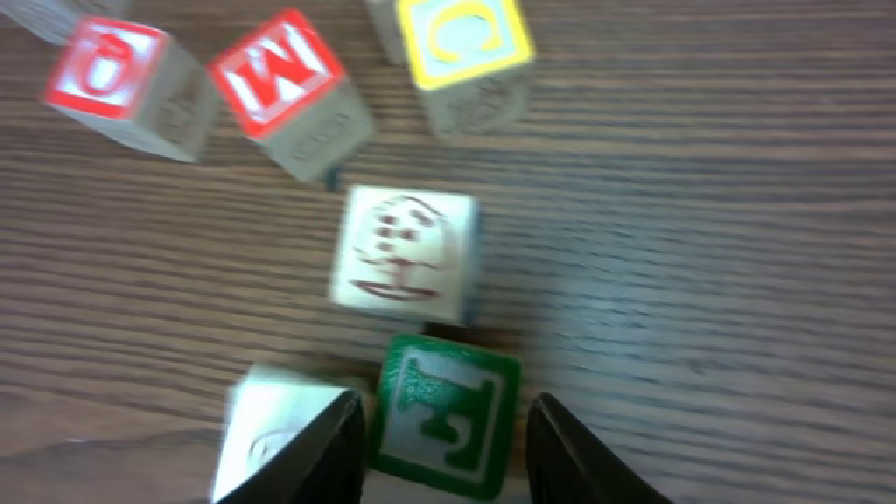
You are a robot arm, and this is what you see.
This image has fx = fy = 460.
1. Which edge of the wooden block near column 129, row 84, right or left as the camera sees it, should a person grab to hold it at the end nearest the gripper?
right
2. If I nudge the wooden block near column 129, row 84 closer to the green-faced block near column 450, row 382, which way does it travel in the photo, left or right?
right
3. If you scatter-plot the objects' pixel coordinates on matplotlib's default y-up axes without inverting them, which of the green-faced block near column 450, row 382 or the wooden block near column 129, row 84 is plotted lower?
the wooden block
